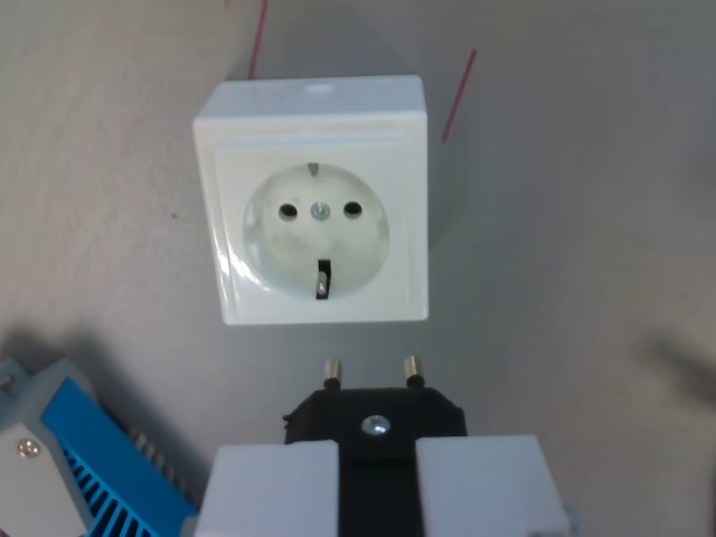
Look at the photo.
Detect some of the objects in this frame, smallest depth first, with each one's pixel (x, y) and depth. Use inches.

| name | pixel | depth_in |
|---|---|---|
| white power socket | [316, 190] | 7.6 |
| blue and gray device | [68, 469] | 9.5 |

